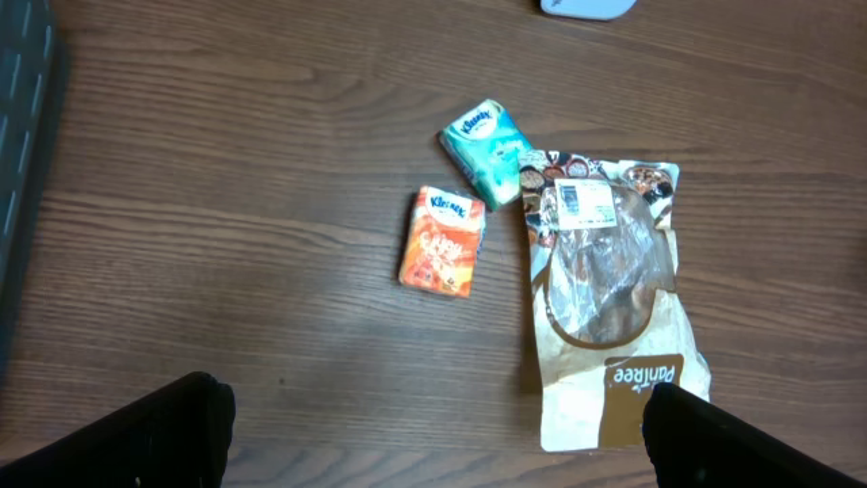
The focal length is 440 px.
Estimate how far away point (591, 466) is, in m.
0.353
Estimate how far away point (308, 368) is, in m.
0.315
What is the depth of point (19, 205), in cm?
26.7
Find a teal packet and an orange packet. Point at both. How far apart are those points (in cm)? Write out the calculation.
Teal packet: at (485, 144), depth ≈ 33.8 cm
Orange packet: at (447, 228), depth ≈ 31.9 cm
Gap in the image plane ≈ 7.2 cm
Depth gap = 33.8 - 31.9 = 1.9 cm
Distance = √(gap in the image plane² + depth gap²) = √(7.2² + 1.9²) = 7.4 cm
